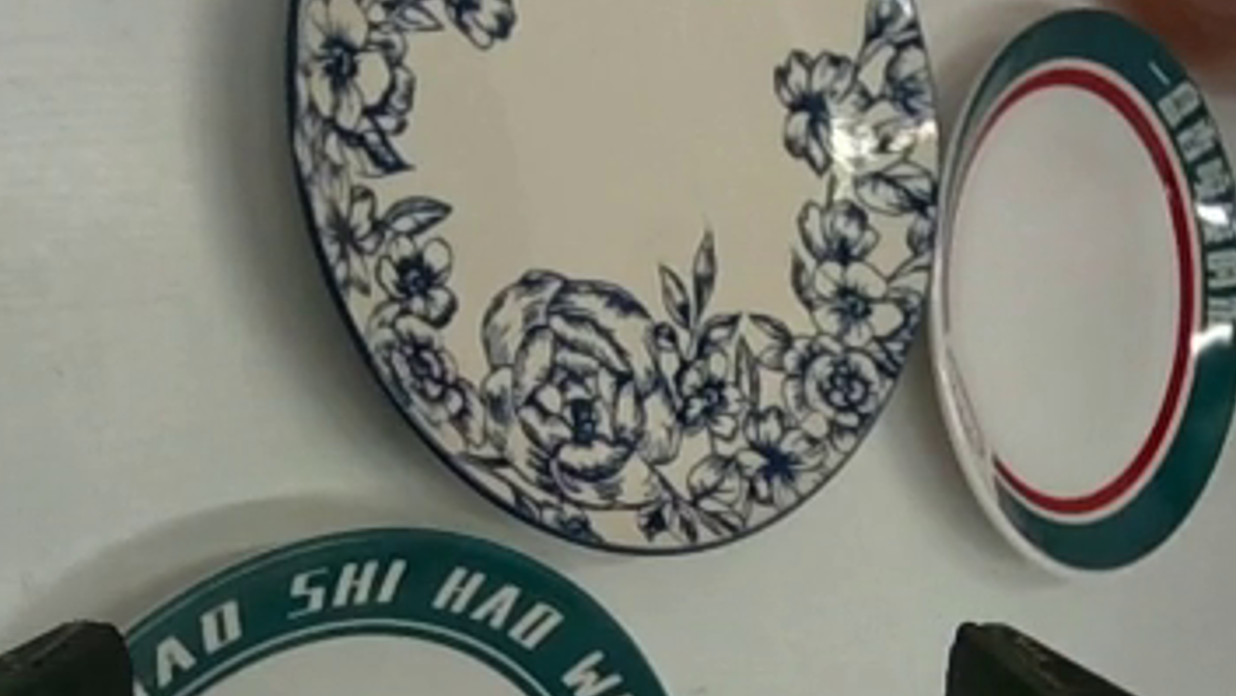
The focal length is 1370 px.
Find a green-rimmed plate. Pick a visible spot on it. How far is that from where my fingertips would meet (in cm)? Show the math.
Where the fingertips would meet: pixel (533, 651), depth: about 14.9 cm
Green-rimmed plate: pixel (1094, 239), depth: about 50.0 cm
Ahead = object depth - fingertip depth = 50.0 - 14.9 = 35.1 cm
Right of the fingertips: about 19.2 cm
Down from the fingertips: about -11.2 cm
Total distance = sqrt(ahead^2 + right^2 + down^2) = sqrt(35.1^2 + 19.2^2 + (-11.2)^2) = 41.5 cm
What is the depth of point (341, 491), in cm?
31.5
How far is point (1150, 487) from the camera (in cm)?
51.7
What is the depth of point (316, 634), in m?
0.30
